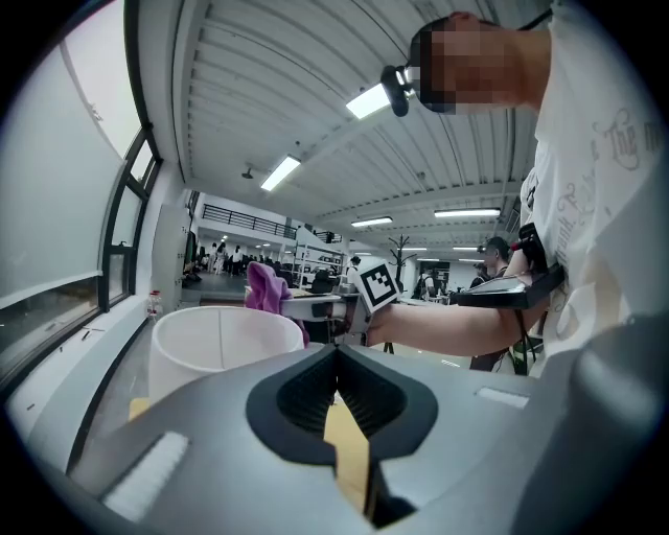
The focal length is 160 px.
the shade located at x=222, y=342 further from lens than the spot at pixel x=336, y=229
No.
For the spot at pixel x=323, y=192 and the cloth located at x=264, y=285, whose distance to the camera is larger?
The spot at pixel x=323, y=192.
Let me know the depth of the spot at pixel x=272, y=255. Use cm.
Around 495.0 centimeters.
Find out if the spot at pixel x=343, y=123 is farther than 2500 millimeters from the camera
No.
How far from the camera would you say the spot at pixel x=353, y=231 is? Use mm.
Around 4826 millimeters.
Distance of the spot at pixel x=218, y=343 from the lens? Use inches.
Around 6.6 inches.
